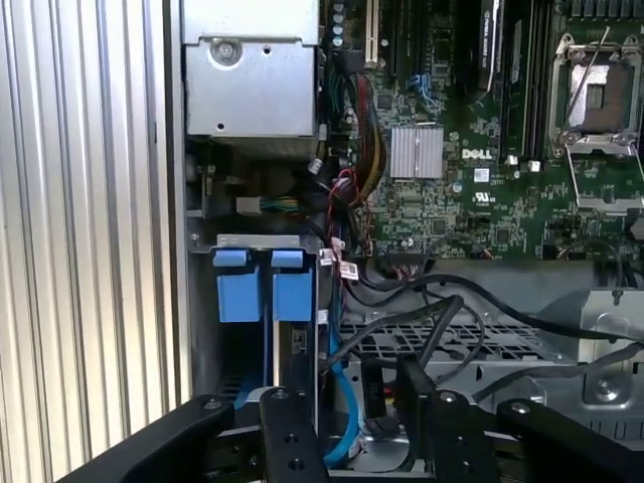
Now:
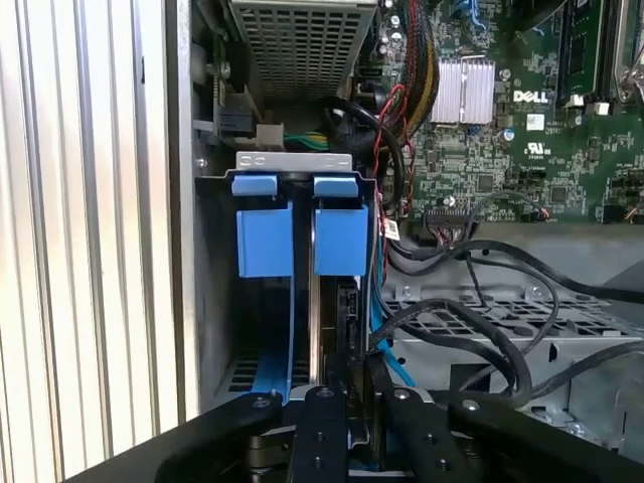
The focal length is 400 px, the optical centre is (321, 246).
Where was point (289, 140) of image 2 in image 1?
[264, 207]
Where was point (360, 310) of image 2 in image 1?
[309, 346]
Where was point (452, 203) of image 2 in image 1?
[410, 244]
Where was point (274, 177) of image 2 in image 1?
[244, 252]
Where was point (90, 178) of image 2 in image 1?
[111, 223]
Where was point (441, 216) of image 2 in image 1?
[400, 255]
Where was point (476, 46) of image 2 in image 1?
[429, 113]
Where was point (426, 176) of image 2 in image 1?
[388, 221]
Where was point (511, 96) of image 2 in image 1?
[460, 153]
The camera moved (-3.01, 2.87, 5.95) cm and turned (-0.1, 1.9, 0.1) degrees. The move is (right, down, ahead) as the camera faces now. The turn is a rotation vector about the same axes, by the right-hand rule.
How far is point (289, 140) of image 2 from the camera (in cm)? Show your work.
Match in image 1: (264, 207)
Lens distortion: small
Without the rotation = (264, 207) rotated by (0.1, -1.9, -0.1) degrees = (250, 206)
Shift in y = 206 - 140 = 66 px
Pixels from centre = 206 - 246 = -40 px
Depth = (focal length × move down - pixels from centre × move ahead) / shift = (400 × 2.87 - (-40) × 5.95) / 66 = (1148 - (-238)) / 66 = 1386 / 66 = 21.0 cm
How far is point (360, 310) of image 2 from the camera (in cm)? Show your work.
Match in image 1: (309, 346)
Lens distortion: small
Without the rotation = (309, 346) rotated by (0.1, -1.9, -0.1) degrees = (296, 345)
Shift in x = 296 - 360 = -64 px
Pixels from centre = 296 - 321 = -25 px
Depth = (focal length × move right - pixels from centre × move ahead) / shift = (400 × (-3.01) - (-25) × 5.95) / (-64) = (-1204 - (-148.75)) / (-64) = -1055.25 / (-64) = 16.5 cm
